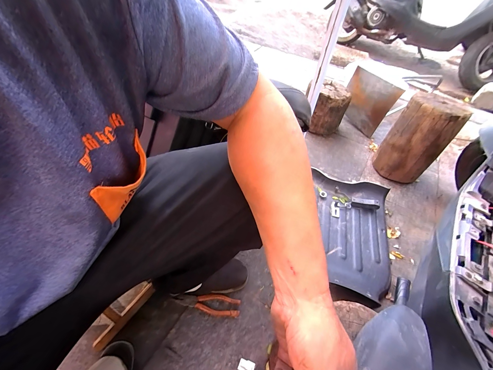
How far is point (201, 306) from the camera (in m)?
0.59
